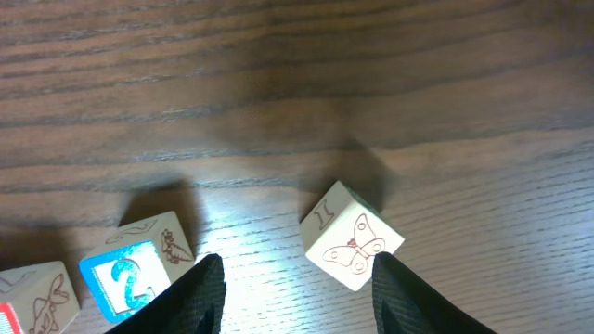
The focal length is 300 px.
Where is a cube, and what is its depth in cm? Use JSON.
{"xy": [347, 233], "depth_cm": 11.8}
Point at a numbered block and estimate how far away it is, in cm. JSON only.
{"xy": [141, 259], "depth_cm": 11.5}
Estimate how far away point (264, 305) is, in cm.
15.6
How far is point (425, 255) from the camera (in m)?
0.159
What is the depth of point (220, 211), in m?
0.143
